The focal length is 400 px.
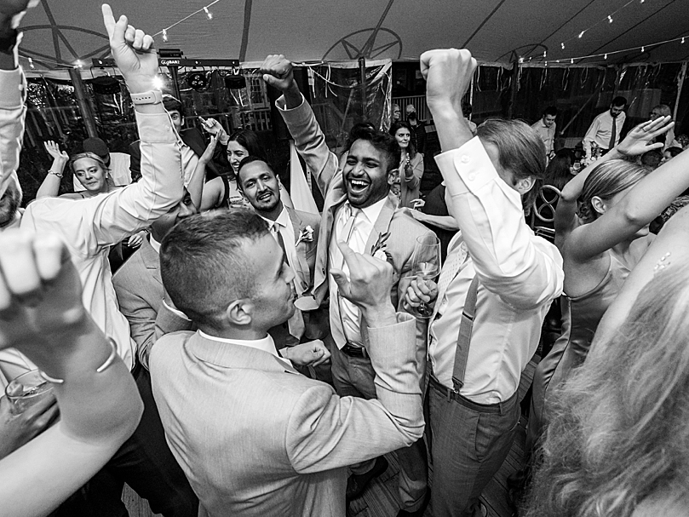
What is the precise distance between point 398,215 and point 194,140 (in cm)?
54

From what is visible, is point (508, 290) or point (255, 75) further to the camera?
point (255, 75)

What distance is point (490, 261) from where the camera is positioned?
0.68 meters

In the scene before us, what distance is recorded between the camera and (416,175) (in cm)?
129

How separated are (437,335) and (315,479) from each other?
17.4 inches

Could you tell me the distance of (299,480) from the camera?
0.77m

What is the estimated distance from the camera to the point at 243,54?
0.88m

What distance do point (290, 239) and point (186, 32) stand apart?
53 centimetres

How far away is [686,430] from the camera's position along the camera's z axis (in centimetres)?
51

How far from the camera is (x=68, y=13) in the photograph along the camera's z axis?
76cm

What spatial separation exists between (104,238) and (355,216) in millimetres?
577

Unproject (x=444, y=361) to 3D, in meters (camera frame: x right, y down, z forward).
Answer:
(0.26, 0.26, 0.99)

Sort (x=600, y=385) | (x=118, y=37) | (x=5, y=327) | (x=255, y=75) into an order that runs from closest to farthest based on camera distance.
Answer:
(x=5, y=327), (x=600, y=385), (x=118, y=37), (x=255, y=75)

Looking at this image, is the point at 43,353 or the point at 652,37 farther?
the point at 652,37

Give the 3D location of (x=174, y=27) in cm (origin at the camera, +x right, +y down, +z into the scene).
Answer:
(-34, -46, 83)

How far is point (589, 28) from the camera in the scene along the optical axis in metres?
0.89

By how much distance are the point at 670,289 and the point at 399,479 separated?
3.68 feet

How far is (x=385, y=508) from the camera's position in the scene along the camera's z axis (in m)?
1.31

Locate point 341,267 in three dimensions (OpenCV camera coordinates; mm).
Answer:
(-5, 23, 1030)

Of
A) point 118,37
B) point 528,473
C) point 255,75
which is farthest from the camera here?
point 528,473

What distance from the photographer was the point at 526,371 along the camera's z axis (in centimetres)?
150

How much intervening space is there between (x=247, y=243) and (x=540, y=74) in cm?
82
